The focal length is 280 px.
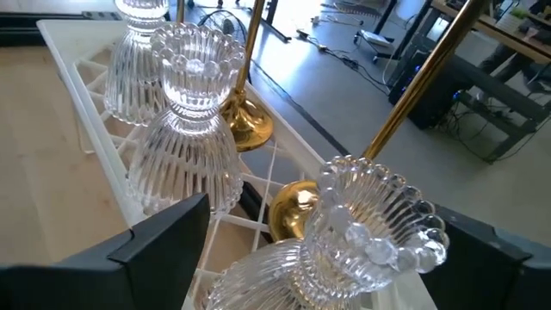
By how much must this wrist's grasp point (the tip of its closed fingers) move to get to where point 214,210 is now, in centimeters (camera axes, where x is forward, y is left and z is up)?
(4.0, 4.6, -1.1)

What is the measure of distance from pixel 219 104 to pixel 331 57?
122.96 inches

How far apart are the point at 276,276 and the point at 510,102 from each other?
296.2 cm

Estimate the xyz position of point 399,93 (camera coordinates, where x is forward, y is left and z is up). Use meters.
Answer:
(2.649, -1.124, 0.595)

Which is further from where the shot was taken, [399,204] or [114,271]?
[399,204]

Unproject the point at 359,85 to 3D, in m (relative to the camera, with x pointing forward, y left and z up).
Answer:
(2.723, -0.766, 0.686)

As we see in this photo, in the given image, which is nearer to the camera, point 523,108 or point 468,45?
point 523,108

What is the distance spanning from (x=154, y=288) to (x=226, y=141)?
0.09 metres

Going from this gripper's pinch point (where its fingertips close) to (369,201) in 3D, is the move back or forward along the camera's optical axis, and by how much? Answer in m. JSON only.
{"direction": "back", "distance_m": 0.030}

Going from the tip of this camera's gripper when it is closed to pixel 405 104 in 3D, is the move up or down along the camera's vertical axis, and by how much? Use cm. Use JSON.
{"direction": "up", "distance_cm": 3.9}

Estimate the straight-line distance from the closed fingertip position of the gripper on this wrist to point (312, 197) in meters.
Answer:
0.05

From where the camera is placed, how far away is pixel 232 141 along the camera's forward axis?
152mm

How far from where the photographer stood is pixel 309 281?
0.09m

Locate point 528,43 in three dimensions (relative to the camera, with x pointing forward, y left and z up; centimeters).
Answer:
(201.6, -180.0, 81.9)

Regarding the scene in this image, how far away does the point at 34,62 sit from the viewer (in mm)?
413

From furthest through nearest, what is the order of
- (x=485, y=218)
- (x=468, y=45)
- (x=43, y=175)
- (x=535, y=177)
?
(x=468, y=45)
(x=535, y=177)
(x=485, y=218)
(x=43, y=175)

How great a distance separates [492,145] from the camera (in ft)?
8.42

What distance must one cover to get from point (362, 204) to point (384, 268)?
1.8 centimetres

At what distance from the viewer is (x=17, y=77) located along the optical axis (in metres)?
0.38

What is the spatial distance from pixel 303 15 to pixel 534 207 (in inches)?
123.68

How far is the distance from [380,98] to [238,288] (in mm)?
2794

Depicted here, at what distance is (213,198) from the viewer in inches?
5.76

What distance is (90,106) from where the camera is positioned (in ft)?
0.59

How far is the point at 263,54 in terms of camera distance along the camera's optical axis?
2584mm

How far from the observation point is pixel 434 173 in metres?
2.09

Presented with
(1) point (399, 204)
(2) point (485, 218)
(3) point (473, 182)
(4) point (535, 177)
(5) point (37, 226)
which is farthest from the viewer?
(4) point (535, 177)

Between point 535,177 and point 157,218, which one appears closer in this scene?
point 157,218
